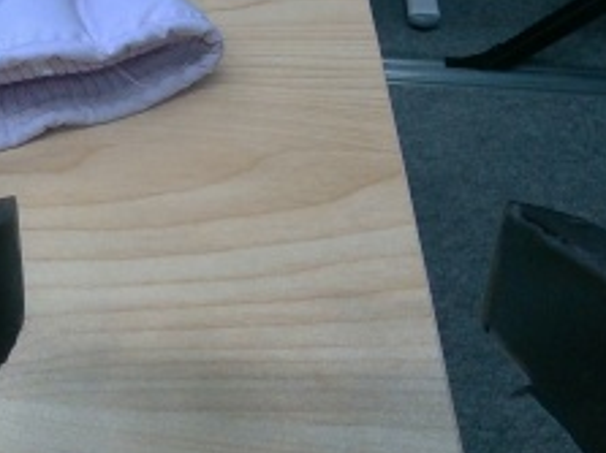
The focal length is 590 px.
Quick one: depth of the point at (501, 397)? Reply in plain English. The depth of the point at (501, 397) is 84.0 centimeters.
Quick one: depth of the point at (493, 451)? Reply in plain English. The depth of the point at (493, 451) is 78.8 centimeters.
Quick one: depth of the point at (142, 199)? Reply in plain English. The depth of the point at (142, 199) is 16.3 centimeters.
